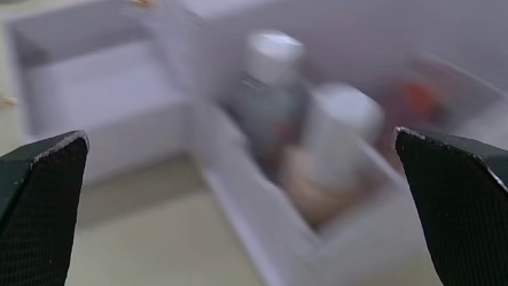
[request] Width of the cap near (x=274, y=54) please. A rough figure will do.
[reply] around 3 centimeters
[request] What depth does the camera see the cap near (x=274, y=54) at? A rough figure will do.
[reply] around 23 centimeters
